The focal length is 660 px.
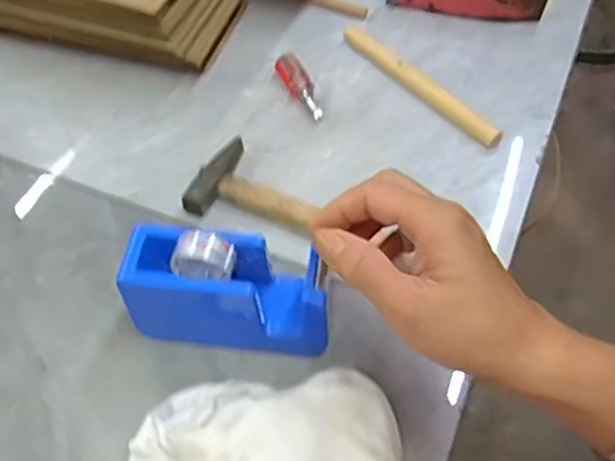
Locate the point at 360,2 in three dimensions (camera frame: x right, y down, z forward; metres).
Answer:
(0.053, -0.230, 0.663)

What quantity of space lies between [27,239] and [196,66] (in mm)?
202

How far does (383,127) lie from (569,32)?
0.701ft

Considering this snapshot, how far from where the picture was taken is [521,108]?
1.848 ft

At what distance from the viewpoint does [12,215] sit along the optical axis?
50.8cm

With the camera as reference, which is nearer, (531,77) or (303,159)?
(303,159)

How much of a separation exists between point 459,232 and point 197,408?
194 millimetres

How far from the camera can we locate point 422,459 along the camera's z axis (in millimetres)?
407

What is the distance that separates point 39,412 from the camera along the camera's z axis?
0.42 meters

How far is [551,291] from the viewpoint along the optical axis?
3.865 feet

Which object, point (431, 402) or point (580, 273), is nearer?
point (431, 402)

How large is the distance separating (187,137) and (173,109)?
0.04 metres

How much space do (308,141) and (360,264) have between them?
238 mm

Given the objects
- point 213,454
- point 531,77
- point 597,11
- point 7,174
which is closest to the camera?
point 213,454

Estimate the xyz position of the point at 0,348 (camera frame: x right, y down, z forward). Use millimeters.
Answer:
(-208, 80, 446)

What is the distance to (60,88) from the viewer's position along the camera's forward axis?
58.2 centimetres

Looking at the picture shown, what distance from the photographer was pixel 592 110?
1.44 m

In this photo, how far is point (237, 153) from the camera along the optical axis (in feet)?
1.72

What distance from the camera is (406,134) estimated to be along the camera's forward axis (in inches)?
21.52

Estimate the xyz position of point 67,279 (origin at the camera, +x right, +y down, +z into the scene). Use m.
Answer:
(-0.176, 0.036, 0.481)

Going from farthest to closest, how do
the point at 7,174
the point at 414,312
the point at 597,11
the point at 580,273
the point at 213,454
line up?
the point at 597,11 → the point at 580,273 → the point at 7,174 → the point at 213,454 → the point at 414,312

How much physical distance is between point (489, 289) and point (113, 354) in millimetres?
263

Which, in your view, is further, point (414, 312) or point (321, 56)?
point (321, 56)
